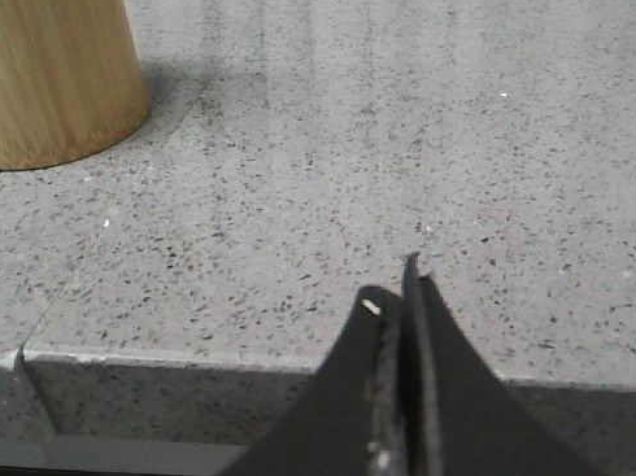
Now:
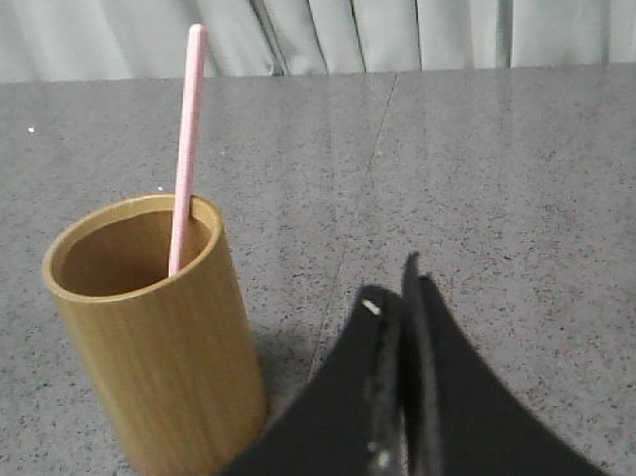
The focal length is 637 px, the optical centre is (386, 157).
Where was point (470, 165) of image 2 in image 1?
out of view
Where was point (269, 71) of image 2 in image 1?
out of view
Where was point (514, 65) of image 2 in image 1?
out of view
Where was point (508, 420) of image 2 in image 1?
on the gripper
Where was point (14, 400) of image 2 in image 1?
out of view
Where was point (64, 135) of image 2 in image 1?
out of view
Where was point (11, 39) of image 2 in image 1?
out of view
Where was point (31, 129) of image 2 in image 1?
out of view
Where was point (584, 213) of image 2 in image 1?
out of view
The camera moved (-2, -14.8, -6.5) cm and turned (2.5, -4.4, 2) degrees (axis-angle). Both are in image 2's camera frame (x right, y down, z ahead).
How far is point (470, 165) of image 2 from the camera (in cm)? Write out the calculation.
In image 1: out of view, so can't triangulate
Depth by eye ≈ 58.5 cm
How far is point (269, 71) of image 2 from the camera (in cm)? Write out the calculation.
In image 1: out of view, so can't triangulate
Depth by eye ≈ 81.5 cm
